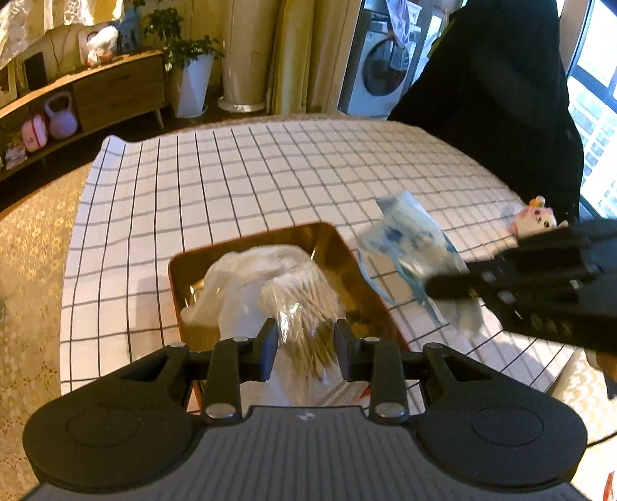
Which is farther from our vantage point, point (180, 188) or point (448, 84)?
point (448, 84)

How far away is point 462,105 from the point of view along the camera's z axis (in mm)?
683

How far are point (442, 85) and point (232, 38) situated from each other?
4.049 feet

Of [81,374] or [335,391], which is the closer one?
[335,391]

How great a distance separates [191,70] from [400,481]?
173.8 centimetres

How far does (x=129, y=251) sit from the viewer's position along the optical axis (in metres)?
0.33

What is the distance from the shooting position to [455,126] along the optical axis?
2.352 ft

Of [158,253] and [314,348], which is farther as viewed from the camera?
[158,253]

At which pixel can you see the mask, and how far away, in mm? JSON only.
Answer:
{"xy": [409, 247], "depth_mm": 172}

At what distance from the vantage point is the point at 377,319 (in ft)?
0.88

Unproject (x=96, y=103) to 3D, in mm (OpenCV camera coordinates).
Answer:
(-1064, -785, 1022)

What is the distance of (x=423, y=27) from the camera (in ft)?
4.95

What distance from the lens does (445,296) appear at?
16.6 centimetres

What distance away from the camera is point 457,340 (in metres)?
0.31

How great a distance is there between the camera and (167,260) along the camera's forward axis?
12.88 inches

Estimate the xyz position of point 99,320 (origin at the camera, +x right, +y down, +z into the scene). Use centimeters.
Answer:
(-22.8, 7.0, 25.6)

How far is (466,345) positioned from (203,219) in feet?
1.26

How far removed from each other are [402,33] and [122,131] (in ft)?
6.19
